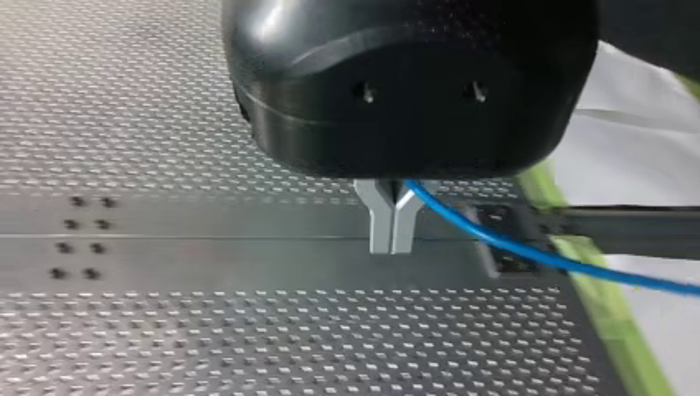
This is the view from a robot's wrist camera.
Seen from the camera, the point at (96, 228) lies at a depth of 0.52m.
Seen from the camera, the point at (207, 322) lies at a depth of 0.47m.
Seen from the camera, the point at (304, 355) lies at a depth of 0.46m.
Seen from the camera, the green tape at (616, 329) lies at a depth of 0.54m.
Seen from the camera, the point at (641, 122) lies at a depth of 0.82m.
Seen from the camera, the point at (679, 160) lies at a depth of 0.76m.
